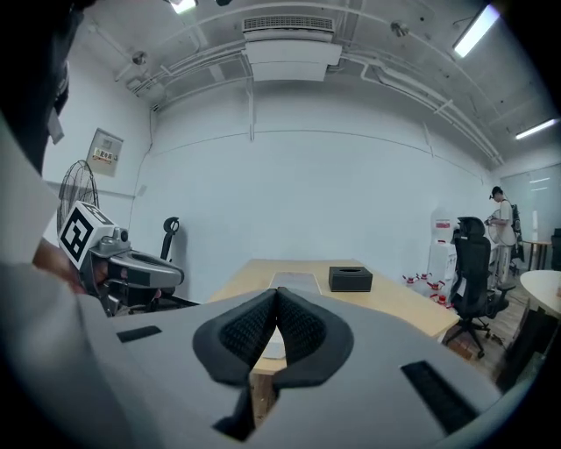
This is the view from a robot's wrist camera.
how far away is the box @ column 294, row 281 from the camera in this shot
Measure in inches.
21.5 in.
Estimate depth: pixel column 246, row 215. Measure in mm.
Estimated at 1305 mm.
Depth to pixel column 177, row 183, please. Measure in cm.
138.8 cm.
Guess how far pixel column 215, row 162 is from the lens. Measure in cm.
135.0 cm.
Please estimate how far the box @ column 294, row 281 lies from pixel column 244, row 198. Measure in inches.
I'd say 39.8 in.
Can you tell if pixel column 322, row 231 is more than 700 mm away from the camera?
Yes.
